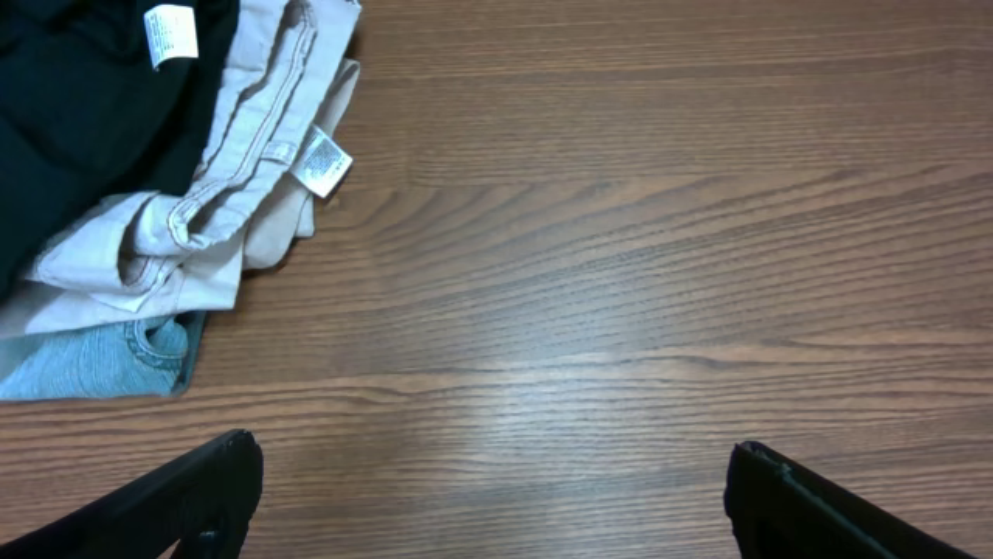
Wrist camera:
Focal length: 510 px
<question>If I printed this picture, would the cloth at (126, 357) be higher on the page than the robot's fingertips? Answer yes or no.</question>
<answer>yes</answer>
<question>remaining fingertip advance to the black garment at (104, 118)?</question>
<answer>approximately 7.0 inches</answer>
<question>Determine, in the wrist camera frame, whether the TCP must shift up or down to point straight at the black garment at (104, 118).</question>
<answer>up</answer>
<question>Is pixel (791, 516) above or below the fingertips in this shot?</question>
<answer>below</answer>
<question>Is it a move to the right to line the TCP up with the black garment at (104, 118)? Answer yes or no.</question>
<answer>no</answer>
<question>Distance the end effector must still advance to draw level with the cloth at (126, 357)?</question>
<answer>approximately 5.6 inches</answer>
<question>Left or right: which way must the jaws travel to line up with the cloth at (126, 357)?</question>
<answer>left</answer>
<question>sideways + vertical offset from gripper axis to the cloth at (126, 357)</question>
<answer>left 7.5 inches / down 3.0 inches</answer>
